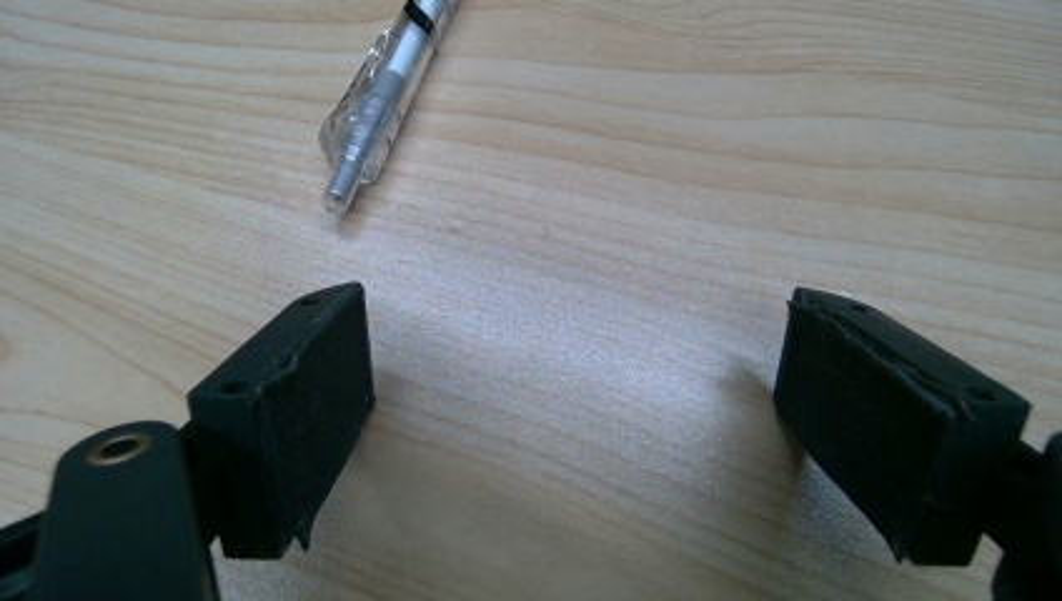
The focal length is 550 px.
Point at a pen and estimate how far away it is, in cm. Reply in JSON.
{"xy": [359, 128], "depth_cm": 12.2}
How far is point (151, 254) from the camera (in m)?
0.117
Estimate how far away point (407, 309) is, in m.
0.112
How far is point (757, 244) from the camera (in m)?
0.120
